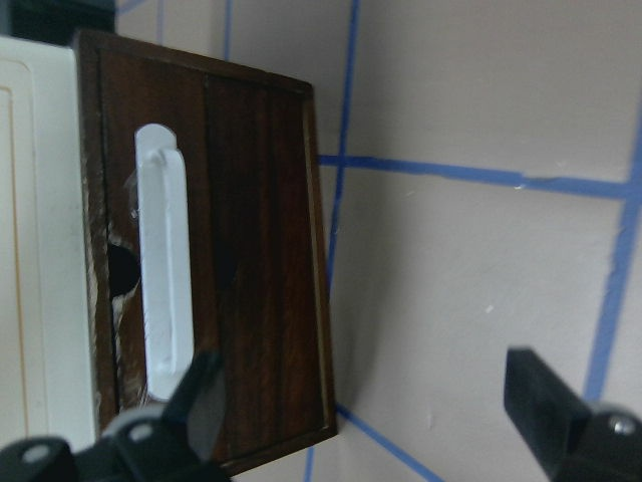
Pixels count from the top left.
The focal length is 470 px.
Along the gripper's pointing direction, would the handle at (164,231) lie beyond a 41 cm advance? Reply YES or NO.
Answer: NO
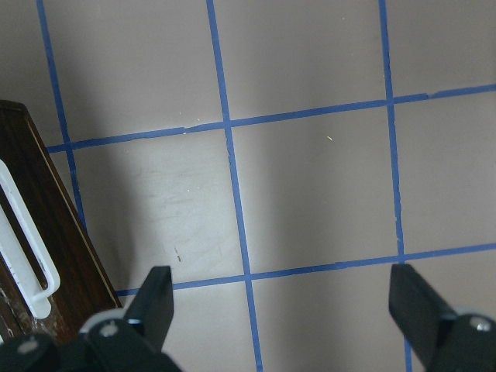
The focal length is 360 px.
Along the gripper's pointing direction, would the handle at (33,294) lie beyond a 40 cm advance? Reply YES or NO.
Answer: NO
